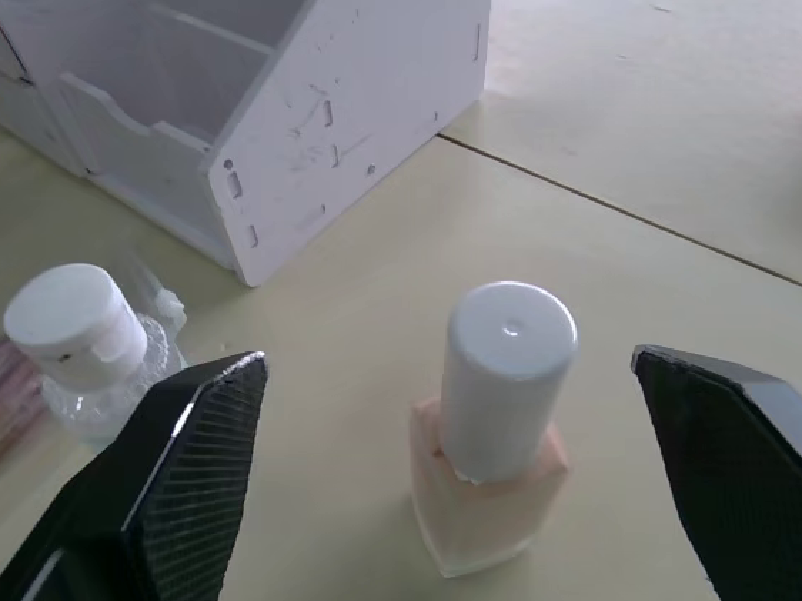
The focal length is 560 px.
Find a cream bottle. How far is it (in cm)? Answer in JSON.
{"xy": [488, 456], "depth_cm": 12.1}
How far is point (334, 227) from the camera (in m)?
0.276
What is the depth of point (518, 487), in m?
0.129
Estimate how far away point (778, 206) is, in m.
0.267
